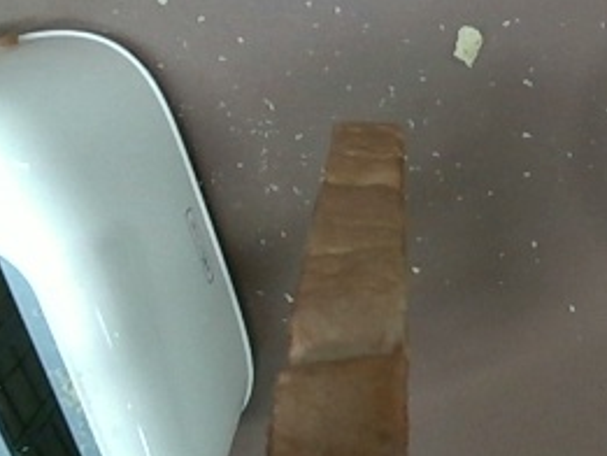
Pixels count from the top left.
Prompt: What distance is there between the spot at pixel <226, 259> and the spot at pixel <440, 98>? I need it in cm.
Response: Roughly 14.4 cm.

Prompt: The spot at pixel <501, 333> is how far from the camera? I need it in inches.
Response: The depth is 19.6 in.

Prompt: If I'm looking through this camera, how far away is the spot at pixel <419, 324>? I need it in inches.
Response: The camera is 19.6 in from the spot at pixel <419, 324>.

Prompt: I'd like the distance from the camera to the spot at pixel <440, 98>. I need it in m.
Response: Approximately 0.455 m.

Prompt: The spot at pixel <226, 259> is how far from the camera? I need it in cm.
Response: Roughly 49.5 cm.

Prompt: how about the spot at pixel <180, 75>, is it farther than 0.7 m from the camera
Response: no

